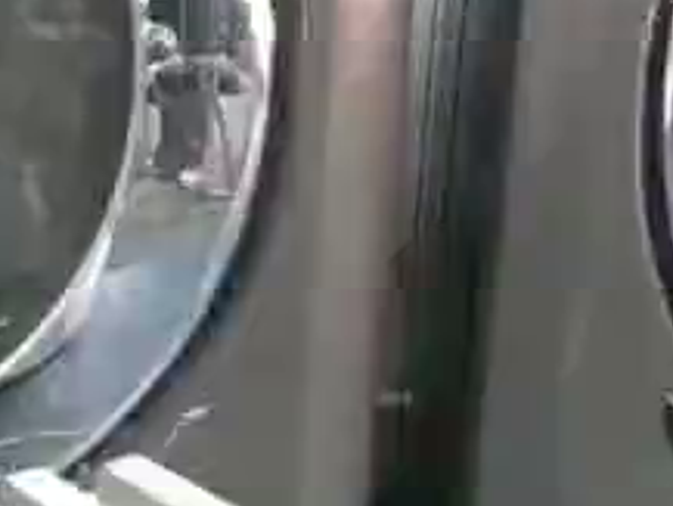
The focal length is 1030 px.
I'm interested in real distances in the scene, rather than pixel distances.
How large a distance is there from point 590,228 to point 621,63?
9.2 cm

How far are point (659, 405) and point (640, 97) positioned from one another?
0.175 meters

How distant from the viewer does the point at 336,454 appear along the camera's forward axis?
62.8cm

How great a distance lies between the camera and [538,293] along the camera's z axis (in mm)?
583

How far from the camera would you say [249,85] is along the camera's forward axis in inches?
21.14

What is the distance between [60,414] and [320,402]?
14.7 centimetres

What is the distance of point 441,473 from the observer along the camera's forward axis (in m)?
0.658

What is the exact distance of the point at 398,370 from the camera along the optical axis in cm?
64.7

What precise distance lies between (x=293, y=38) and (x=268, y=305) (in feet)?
0.511

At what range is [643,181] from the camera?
21.75 inches

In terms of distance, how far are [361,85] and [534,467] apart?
0.792 ft

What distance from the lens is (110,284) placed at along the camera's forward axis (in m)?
0.555

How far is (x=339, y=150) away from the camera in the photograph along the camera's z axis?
0.581 metres

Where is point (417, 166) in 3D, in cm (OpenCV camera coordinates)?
(4.9, -5.2, 61.0)

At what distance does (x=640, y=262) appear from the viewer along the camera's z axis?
22.20 inches

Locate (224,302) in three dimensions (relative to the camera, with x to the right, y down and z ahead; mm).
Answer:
(-62, 27, 589)

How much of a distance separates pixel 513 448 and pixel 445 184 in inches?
6.31

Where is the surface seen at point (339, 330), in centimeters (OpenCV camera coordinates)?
(0.3, 4.5, 61.0)
